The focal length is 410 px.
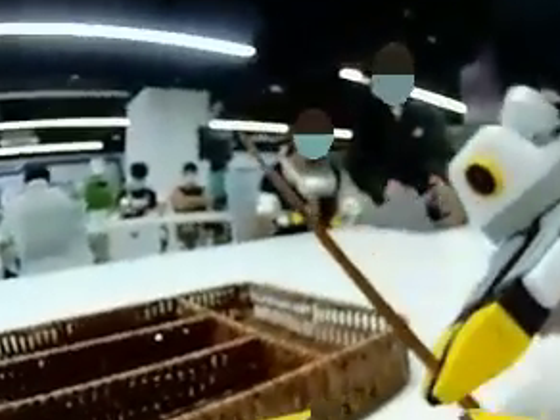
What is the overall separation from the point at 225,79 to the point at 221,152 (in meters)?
0.909

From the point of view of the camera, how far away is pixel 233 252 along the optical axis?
1.099m

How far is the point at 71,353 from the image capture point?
28.5 centimetres

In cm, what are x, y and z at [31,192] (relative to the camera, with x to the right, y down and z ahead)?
(-138.3, -12.2, 193.8)

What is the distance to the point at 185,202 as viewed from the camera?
2964 millimetres

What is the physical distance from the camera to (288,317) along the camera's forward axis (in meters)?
0.422

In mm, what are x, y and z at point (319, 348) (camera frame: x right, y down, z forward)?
(34, 128, 363)

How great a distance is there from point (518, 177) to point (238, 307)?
1.158ft

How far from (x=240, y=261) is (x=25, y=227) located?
1.602m

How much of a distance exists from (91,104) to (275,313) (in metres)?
4.684

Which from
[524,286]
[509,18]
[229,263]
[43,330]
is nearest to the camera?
[524,286]

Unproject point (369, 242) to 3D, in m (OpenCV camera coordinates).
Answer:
(0.253, 0.092, 1.134)

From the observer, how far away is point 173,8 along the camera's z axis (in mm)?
2934

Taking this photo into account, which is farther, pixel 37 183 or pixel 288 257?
pixel 37 183

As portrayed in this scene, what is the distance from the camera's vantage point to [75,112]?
4.248 m

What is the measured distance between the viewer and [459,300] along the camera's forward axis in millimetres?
501

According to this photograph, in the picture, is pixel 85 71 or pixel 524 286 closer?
pixel 524 286

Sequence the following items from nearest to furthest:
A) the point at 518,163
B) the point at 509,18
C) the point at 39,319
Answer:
the point at 518,163 → the point at 39,319 → the point at 509,18

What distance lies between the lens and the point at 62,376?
0.276 m

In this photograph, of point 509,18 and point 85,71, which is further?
point 85,71

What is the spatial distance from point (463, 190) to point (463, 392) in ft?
0.444

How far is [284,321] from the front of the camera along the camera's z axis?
42.9 cm

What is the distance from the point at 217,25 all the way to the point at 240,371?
3503 millimetres
